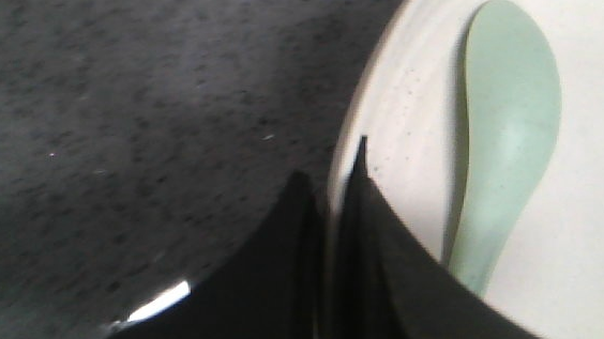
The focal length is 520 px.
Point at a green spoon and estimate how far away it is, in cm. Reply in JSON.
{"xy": [508, 131], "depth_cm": 17.4}
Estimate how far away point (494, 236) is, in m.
0.174
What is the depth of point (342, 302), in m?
0.105
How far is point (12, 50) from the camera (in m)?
0.154
